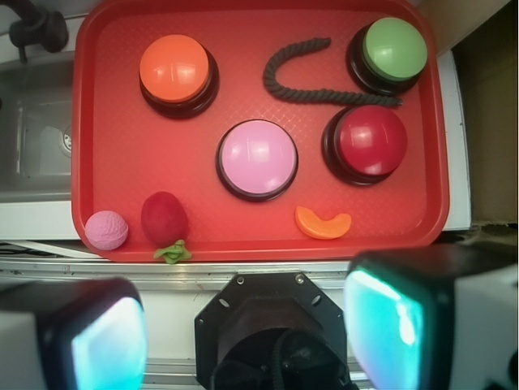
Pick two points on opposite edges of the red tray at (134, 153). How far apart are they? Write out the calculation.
True size ≈ 41.1 cm
Edges: (73, 130), (443, 130)
Size in pixels = 443 - 73 = 370 px
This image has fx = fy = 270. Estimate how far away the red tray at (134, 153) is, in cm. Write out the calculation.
Depth = focal length · true size / size in pixels = 270 · 41.1 / 370 = 30.0 cm
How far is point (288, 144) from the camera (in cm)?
26.1
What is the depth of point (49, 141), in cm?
29.6
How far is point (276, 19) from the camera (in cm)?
30.2
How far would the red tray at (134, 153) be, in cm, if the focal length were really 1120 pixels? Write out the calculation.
Depth = focal length · true size / size in pixels = 1120 · 41.1 / 370 = 124.4 cm
